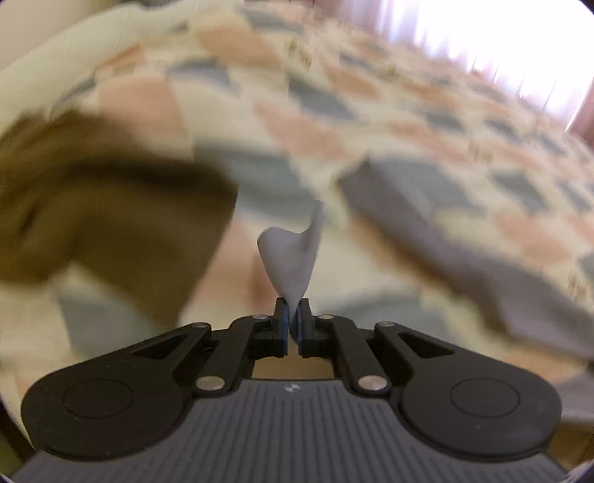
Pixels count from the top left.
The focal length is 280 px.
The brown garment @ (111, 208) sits 0.216 m from the camera.
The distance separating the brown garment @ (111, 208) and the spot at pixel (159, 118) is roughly 0.188 m.
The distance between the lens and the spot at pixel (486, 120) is 0.581 m.
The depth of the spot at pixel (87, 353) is 0.201 m.
